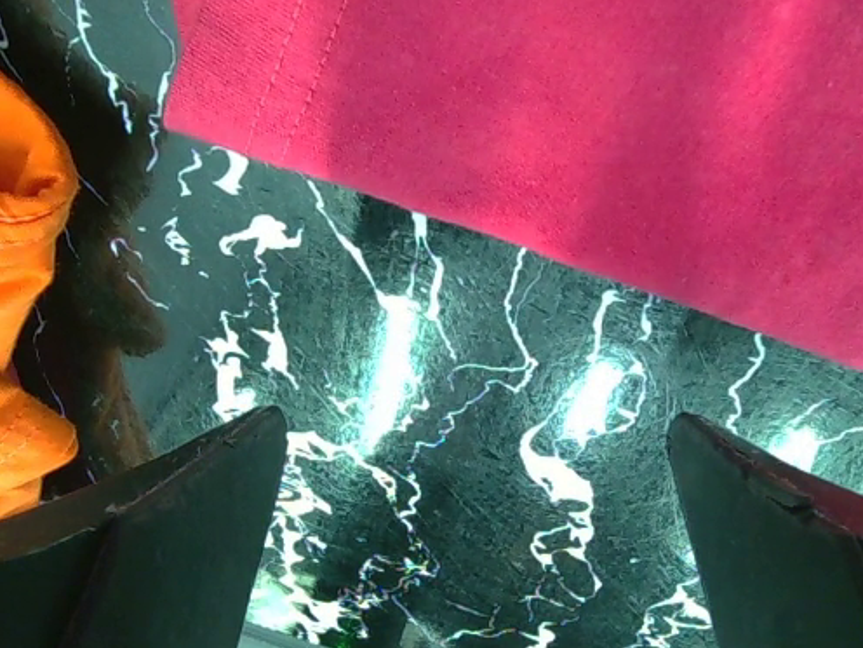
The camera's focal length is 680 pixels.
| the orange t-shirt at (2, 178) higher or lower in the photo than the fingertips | higher |
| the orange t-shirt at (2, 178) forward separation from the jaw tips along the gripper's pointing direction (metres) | 0.036 |
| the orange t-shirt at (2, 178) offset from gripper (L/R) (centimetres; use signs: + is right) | -10.1 |
